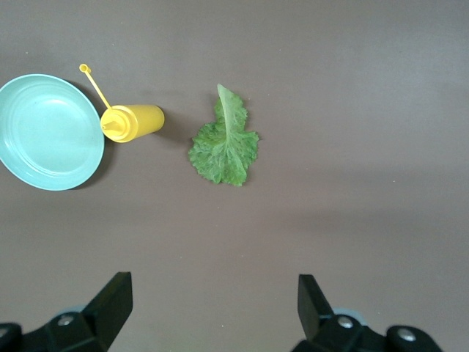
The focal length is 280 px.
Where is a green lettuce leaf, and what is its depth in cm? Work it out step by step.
Pixel: (222, 154)
Edges: (209, 180), (243, 107)
Size in the image = √((243 - 209)² + (180 - 107)²) = 81 px
True size ≈ 14.2 cm
Depth = focal length · true size / size in the image = 280 · 14.2 / 81 = 49.1 cm
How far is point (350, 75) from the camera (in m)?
0.47
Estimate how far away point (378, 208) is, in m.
0.53
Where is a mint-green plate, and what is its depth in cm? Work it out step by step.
Pixel: (51, 135)
Edges: (52, 76), (52, 190)
Size in the image = 190 - 76 = 114 px
True size ≈ 19.7 cm
Depth = focal length · true size / size in the image = 280 · 19.7 / 114 = 48.4 cm
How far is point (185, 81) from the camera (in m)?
0.48
